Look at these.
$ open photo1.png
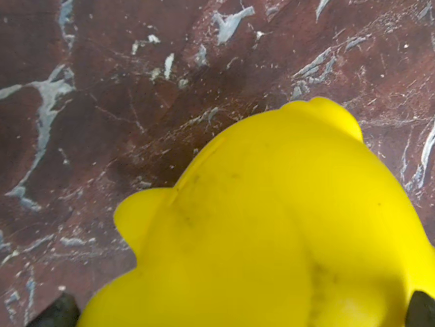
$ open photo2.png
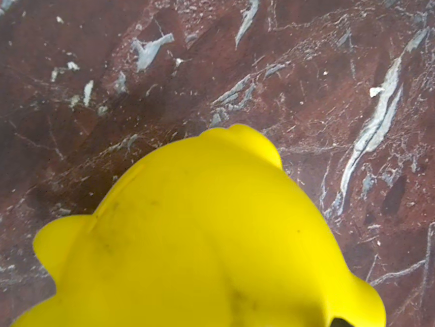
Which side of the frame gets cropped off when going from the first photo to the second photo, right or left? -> left
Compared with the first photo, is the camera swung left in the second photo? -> no
